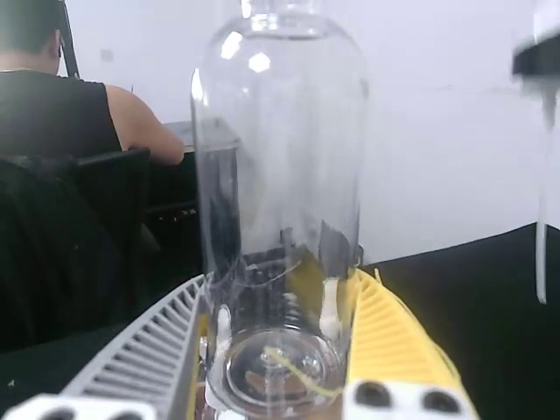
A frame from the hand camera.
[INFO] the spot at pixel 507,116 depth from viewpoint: 72.8 cm.
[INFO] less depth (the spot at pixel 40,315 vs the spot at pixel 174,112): The spot at pixel 40,315.
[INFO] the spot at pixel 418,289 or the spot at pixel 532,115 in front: The spot at pixel 418,289.
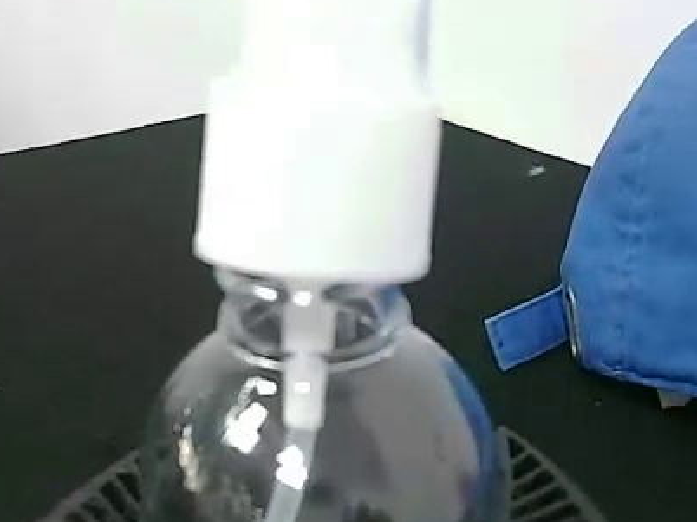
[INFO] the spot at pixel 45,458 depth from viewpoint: 20.2 cm.
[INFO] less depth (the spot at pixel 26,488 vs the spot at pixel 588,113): The spot at pixel 26,488.
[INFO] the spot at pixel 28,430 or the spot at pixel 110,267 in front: The spot at pixel 28,430.
